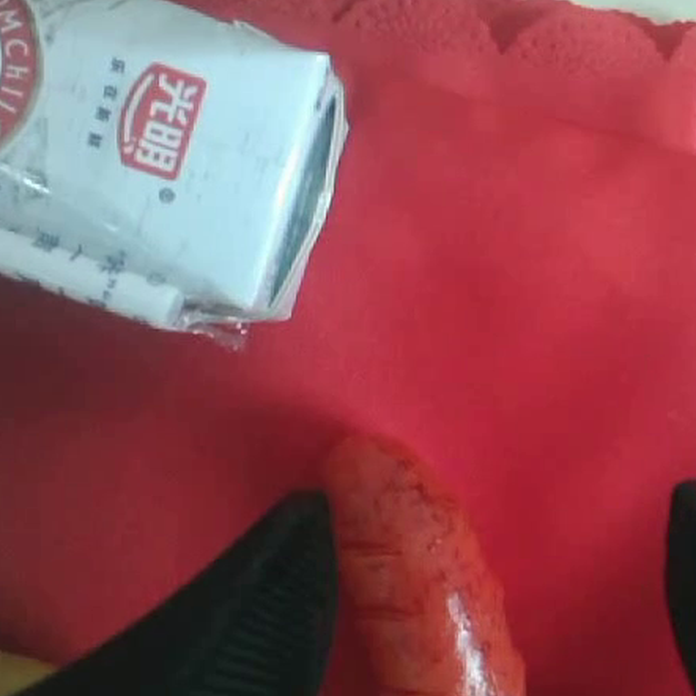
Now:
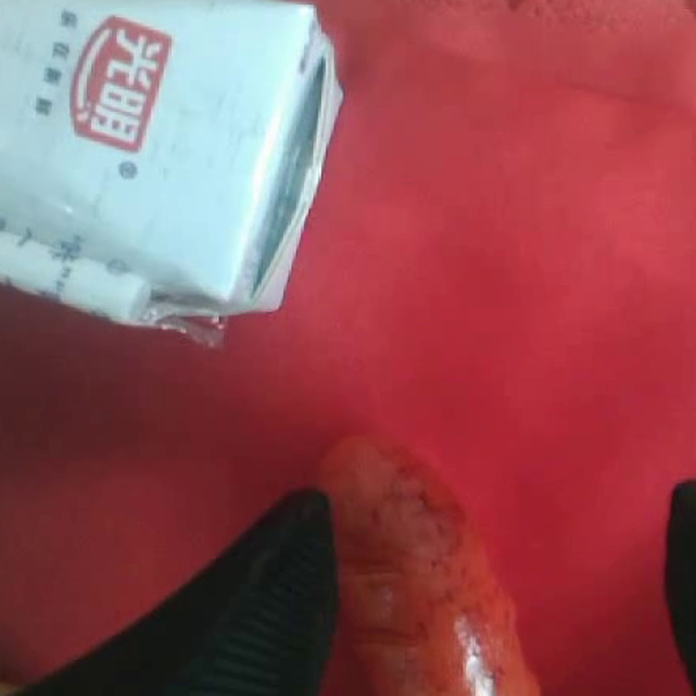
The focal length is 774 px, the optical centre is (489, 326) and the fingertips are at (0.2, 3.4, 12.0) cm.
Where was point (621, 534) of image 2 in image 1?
[600, 524]
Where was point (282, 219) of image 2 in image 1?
[296, 238]
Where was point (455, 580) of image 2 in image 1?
[448, 562]
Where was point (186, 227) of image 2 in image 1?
[216, 245]
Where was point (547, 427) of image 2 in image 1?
[533, 426]
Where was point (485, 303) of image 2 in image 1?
[477, 312]
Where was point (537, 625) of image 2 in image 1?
[523, 605]
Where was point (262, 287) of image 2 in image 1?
[278, 297]
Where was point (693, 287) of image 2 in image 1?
[663, 301]
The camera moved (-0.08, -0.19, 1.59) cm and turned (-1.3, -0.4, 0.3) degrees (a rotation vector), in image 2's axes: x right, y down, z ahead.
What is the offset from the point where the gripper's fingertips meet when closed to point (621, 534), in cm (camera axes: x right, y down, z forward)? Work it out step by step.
Match in image 1: (600, 524)
Lens distortion: small
Without the rotation = (600, 524) rotated by (1.3, 0.4, -0.3) degrees = (606, 505)
Shift in y = 505 - 534 = -29 px
Pixels from centre = 505 - 326 = 179 px
Depth = (focal length * move down - pixels from centre * move ahead) / shift = (774 * (-0.19) - 179 * 1.59) / (-29) = (-147.06 - 284.61) / (-29) = -431.67 / (-29) = 14.9 cm
Right of the camera = (x - centre x) * depth / focal length = (621 - 489) * 14.9 / 774 = 2.5 cm
Down from the camera = (y - centre y) * depth / focal length = (534 - 326) * 14.9 / 774 = 4.0 cm
Offset = (right, down, depth) - fingertips = (2.5, 4.0, 14.9) - (0.2, 3.4, 12.0) = (2.3, 0.6, 2.9) cm
Between the fingers? no
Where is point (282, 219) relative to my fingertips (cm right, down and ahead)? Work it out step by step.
Match in image 1: (296, 238)
Lens distortion: small
Without the rotation = (296, 238) rotated by (1.3, 0.4, -0.3) degrees = (301, 221)
Shift in x = 301 - 282 = 19 px
Pixels from centre = 301 - 489 = -188 px
Depth = (focal length * move right - pixels from centre * move ahead) / shift = (774 * (-0.08) - (-188) * 1.59) / 19 = (-61.92 - (-298.92)) / 19 = 237 / 19 = 12.5 cm
Right of the camera = (x - centre x) * depth / focal length = (282 - 489) * 12.5 / 774 = -3.3 cm
Down from the camera = (y - centre y) * depth / focal length = (219 - 326) * 12.5 / 774 = -1.7 cm
Offset = (right, down, depth) - fingertips = (-3.3, -1.7, 12.5) - (0.2, 3.4, 12.0) = (-3.5, -5.1, 0.5) cm
Between the fingers? no
